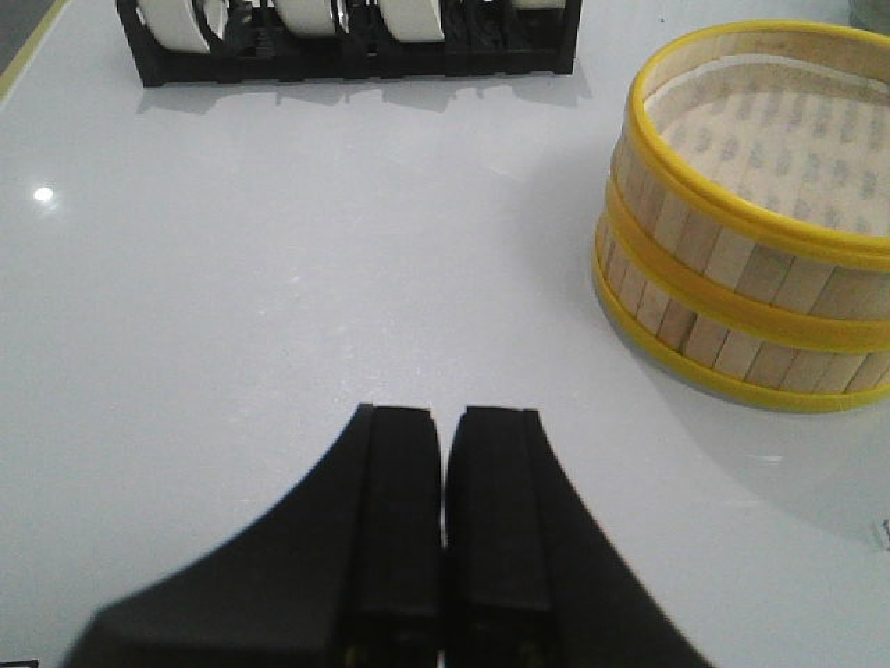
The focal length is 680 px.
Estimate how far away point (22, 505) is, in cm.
35.9
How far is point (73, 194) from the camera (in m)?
0.54
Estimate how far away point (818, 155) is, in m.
0.41
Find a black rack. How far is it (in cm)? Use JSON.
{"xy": [492, 38], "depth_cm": 65.6}
